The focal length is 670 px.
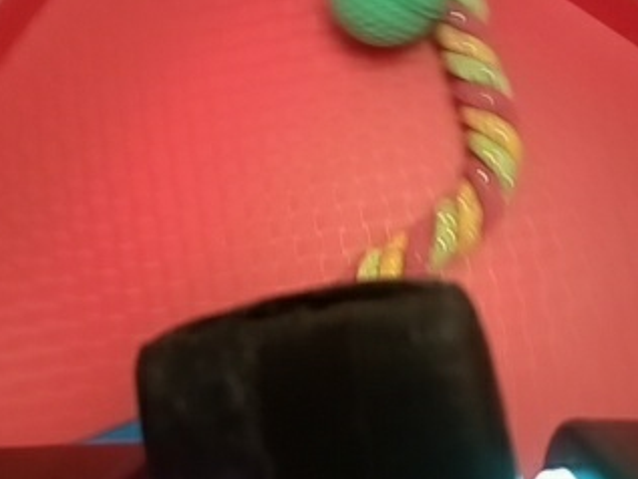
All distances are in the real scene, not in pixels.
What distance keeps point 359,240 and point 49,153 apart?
0.397 ft

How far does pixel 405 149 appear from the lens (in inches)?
9.56

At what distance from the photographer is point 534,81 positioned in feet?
0.81

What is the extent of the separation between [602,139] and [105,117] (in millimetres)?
186

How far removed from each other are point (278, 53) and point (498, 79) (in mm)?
82

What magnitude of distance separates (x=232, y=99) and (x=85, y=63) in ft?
0.19

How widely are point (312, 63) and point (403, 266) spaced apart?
0.08 m

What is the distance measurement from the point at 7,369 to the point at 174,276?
2.83 inches

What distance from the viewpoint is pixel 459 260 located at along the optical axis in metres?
0.24

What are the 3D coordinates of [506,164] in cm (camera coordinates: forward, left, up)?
(24.1, -6.8, 2.8)

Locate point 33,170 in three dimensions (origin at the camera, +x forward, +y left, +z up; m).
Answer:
(0.251, 0.108, 0.026)

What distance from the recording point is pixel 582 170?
0.24 metres

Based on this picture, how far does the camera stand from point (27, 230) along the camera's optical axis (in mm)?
249

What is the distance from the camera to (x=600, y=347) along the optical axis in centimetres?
23.8

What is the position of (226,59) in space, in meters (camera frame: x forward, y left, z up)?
(0.250, 0.035, 0.067)

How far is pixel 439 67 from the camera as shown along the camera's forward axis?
0.24 metres

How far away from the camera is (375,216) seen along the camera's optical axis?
241 millimetres

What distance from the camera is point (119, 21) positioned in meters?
0.25
